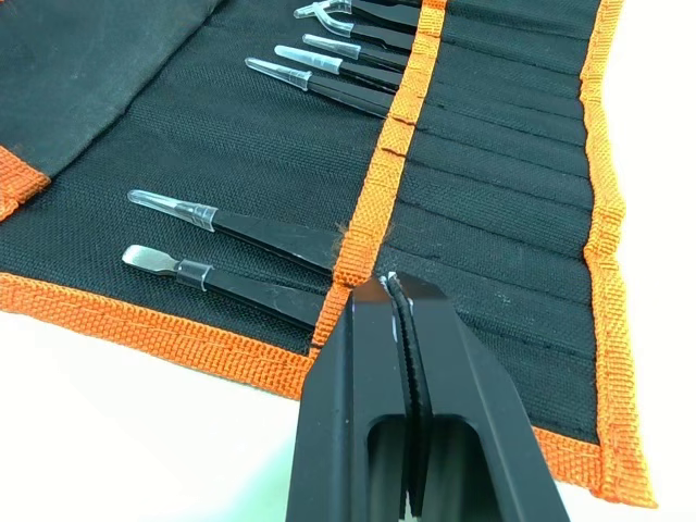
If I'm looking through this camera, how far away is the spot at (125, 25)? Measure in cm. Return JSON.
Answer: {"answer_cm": 15.0}
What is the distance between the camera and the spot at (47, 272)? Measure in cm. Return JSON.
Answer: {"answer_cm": 10.7}
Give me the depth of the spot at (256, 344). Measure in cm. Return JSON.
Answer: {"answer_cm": 10.0}
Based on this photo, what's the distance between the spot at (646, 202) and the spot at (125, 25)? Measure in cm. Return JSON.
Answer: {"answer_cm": 18.0}
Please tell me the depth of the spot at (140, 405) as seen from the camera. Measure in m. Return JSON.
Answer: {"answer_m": 0.095}
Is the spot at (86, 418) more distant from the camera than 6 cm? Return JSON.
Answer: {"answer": true}
